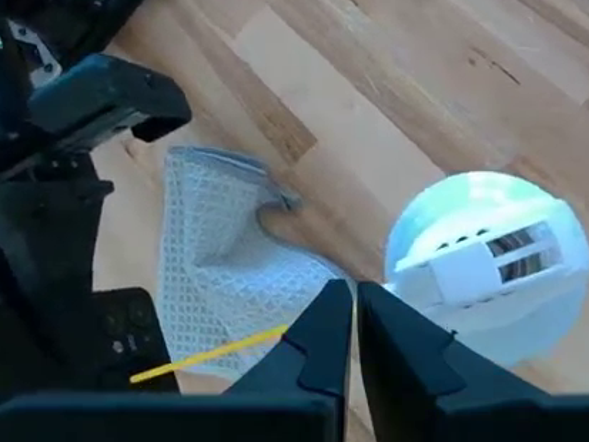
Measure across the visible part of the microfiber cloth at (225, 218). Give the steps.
Real span ≈ 12.5 cm
Opposite edges: (202, 147), (261, 328)
Span in the image = √((261 − 202)² + (328 − 147)²) = 190 px
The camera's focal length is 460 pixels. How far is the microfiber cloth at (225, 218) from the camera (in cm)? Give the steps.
Distance = focal length × real span / span in the image = 460 × 12.5 / 190 = 30.3 cm
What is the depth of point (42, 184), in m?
0.184
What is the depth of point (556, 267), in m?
0.123
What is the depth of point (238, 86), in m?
0.377
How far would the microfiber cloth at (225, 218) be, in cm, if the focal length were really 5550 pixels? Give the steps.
Distance = focal length × real span / span in the image = 5550 × 12.5 / 190 = 365.1 cm
